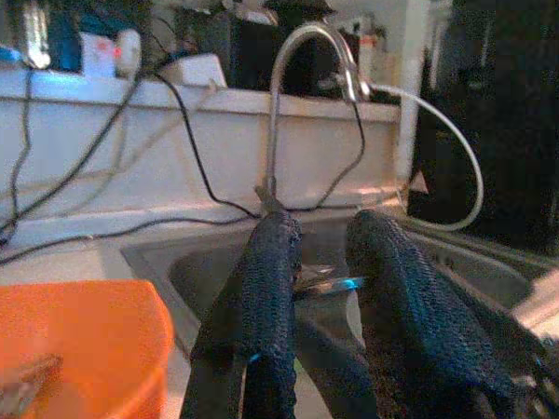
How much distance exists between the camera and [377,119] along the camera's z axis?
0.824 metres

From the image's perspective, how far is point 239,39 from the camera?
0.718 meters

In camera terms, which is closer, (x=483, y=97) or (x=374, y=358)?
(x=374, y=358)

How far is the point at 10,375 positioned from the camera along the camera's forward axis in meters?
0.233

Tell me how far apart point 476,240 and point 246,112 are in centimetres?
46.5

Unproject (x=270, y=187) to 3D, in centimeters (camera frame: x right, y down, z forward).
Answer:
(-1.5, -3.9, 66.6)

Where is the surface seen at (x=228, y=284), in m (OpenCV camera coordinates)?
(-0.010, 0.015, 0.075)

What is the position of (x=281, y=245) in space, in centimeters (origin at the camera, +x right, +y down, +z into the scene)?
(0.1, 0.8, 8.5)

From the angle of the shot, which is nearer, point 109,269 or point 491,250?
point 109,269

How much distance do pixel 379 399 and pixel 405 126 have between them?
2.551 ft

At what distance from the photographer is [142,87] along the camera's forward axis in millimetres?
545

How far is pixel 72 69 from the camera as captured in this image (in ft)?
1.811

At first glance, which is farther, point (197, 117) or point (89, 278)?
point (197, 117)

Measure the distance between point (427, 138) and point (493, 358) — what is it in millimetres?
746

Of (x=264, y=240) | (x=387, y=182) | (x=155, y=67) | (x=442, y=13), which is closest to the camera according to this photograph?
(x=264, y=240)

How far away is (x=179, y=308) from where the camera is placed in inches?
15.37

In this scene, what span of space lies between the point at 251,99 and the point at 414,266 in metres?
0.612

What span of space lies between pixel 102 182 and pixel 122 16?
0.819ft

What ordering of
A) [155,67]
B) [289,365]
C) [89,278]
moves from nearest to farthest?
[289,365]
[89,278]
[155,67]

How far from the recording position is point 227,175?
2.218 ft

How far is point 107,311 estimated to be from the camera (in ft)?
0.917

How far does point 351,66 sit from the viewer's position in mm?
491

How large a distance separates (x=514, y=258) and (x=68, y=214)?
68.3 cm
